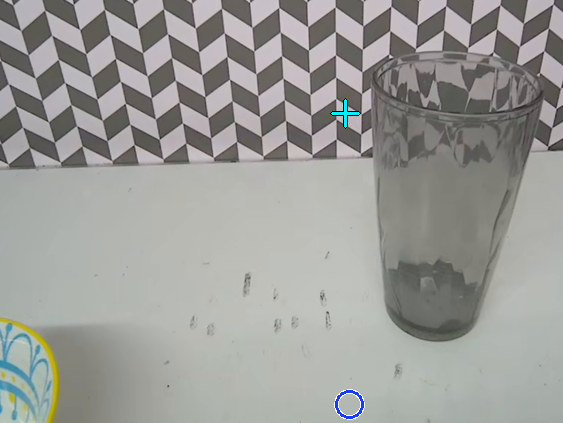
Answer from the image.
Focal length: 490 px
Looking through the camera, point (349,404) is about 25.6 centimeters away.
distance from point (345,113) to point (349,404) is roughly 27.1 centimeters
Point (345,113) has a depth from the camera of 45.8 centimeters.
